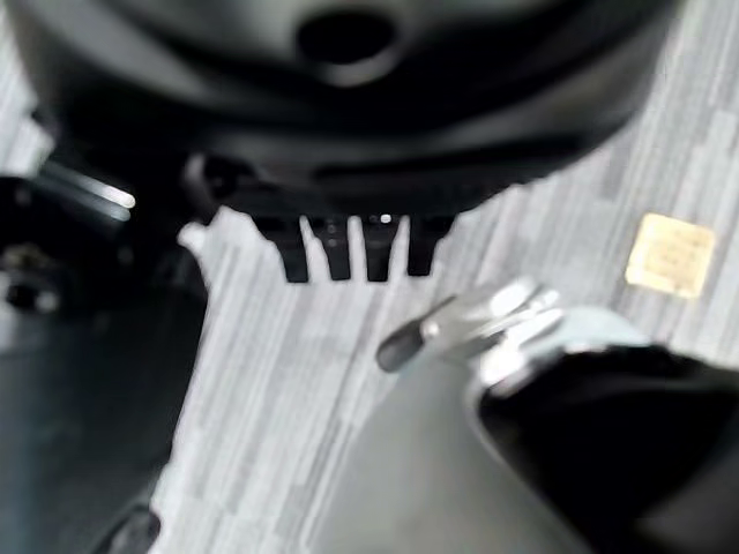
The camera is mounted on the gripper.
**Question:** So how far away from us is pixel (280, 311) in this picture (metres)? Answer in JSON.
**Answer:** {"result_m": 0.620}

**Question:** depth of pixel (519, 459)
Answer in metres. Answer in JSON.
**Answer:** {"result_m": 0.119}

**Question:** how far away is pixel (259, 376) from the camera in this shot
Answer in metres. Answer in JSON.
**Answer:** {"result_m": 0.629}

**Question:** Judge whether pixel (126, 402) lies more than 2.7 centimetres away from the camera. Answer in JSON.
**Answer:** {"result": true}

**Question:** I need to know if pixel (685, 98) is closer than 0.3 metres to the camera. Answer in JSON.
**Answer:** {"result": false}

